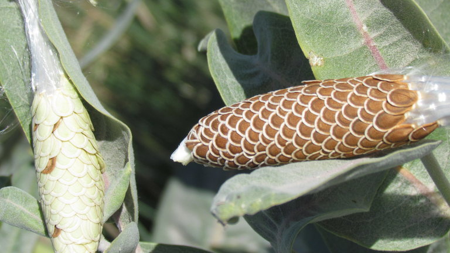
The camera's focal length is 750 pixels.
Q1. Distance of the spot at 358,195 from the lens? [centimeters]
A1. 21.4 centimetres.

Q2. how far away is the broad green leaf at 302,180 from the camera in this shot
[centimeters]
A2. 19.0 centimetres.

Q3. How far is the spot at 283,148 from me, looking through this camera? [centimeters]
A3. 20.0 centimetres.

